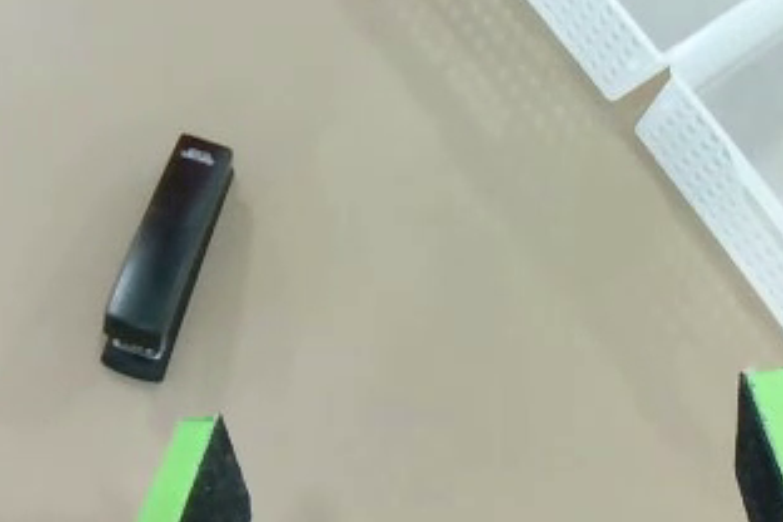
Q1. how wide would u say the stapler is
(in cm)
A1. About 3.4 centimetres

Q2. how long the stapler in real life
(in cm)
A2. About 11.9 centimetres

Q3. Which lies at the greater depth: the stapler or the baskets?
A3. The baskets

